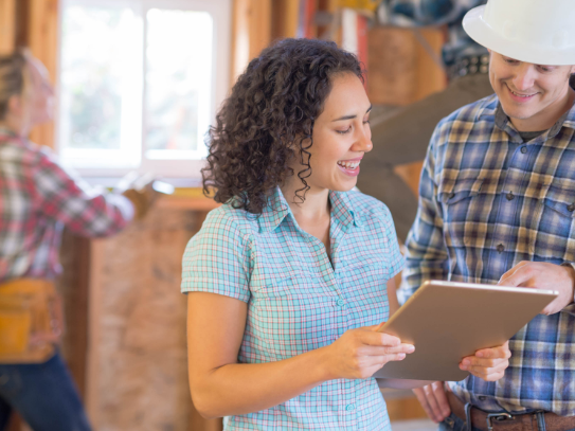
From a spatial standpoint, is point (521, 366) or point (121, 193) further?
point (121, 193)

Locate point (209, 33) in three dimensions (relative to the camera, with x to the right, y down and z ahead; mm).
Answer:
(-387, -899, 3776)

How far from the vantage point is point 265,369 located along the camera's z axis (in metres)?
1.29

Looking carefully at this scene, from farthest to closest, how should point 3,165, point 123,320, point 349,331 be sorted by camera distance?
point 123,320 → point 3,165 → point 349,331

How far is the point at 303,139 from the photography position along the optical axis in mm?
1424

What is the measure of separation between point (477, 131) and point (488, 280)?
32cm

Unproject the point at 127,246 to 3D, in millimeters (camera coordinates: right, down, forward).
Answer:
(-749, 143, 3622)

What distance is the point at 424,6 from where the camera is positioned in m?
2.22

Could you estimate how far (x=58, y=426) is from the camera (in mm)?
2858

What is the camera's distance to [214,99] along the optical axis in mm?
3797

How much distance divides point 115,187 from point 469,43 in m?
1.66

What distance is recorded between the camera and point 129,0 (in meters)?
3.59

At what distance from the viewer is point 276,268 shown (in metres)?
1.38

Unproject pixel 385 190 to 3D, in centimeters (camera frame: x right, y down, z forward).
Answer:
(30, -8, 235)

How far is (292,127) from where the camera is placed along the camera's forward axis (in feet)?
4.63

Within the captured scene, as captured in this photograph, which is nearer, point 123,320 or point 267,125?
point 267,125

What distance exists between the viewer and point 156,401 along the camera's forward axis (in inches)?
149

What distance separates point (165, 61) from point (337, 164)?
247 cm

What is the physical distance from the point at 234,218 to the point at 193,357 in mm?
253

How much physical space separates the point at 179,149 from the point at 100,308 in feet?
2.83

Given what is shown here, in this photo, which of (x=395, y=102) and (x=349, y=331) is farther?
(x=395, y=102)

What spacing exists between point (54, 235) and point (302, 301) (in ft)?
6.12

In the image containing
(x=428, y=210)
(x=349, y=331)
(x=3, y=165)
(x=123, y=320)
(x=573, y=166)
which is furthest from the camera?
(x=123, y=320)
